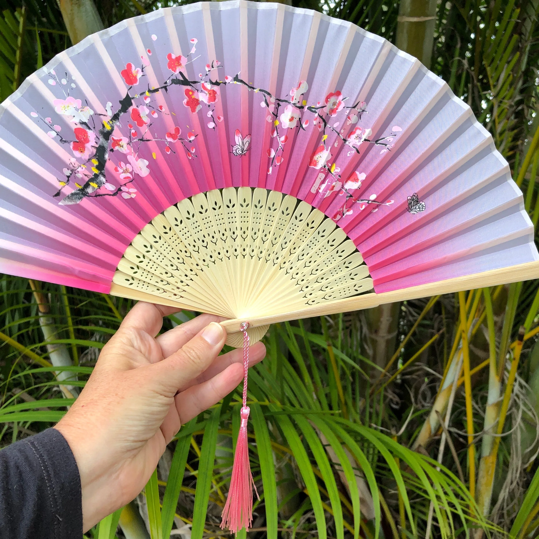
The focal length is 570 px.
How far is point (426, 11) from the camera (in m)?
0.393
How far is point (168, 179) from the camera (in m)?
0.356
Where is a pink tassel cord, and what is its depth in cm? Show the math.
Location: (240, 465)
Opposite edges: (237, 532), (247, 323)
Span in pixels = √((247 − 237)² + (532 − 323)²) = 209 px
Real span ≈ 13.5 cm
Distance from the camera = focal length × real span / span in pixels = 570 × 13.5 / 209 = 36.8 cm
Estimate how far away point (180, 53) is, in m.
0.322
